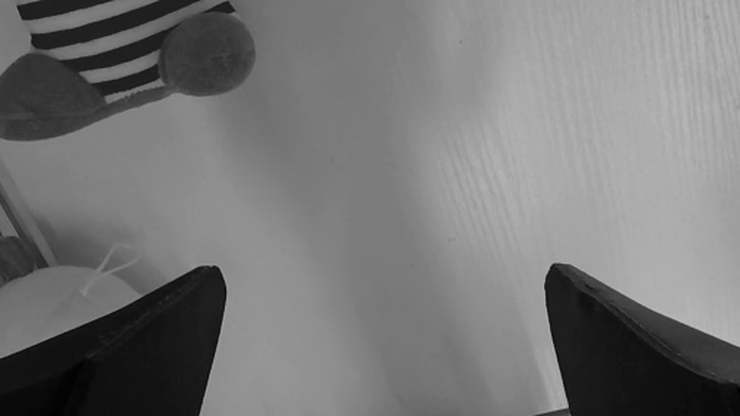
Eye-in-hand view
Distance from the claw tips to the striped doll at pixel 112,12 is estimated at 6.6 inches.
